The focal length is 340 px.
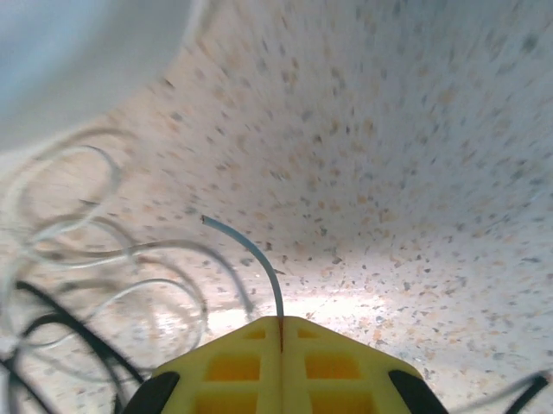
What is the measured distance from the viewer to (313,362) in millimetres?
71

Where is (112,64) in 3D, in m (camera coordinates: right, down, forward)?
(-0.052, -0.046, 0.105)

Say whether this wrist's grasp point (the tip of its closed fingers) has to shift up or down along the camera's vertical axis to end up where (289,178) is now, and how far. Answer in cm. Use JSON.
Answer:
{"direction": "up", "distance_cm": 4.5}

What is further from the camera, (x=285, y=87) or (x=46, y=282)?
(x=46, y=282)

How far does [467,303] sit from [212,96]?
11.2cm

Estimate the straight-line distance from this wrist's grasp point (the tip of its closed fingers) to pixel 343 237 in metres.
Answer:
0.040

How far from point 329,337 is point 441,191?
0.209 ft

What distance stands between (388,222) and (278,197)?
38mm

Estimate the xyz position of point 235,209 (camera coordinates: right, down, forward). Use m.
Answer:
(-0.015, 0.000, 0.116)

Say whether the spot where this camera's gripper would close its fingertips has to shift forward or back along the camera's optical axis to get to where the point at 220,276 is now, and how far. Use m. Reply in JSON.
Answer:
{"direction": "forward", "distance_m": 0.030}

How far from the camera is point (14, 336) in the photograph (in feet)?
0.446

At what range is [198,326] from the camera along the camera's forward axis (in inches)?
5.06

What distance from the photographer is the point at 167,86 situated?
0.356 feet

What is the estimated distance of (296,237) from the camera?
11.7 centimetres

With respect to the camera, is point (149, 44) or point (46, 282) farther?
point (46, 282)

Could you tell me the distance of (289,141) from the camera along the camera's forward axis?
0.359 ft

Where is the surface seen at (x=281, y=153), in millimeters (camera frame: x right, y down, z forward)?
(1, -19, 111)

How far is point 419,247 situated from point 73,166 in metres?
0.123

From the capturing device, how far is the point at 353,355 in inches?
2.73

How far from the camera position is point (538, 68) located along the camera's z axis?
99 millimetres

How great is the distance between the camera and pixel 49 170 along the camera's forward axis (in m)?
0.118

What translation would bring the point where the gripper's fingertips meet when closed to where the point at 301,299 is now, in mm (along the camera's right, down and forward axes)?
(7, -2, 30)

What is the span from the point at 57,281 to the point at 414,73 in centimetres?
14.6

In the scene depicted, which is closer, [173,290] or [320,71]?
[320,71]
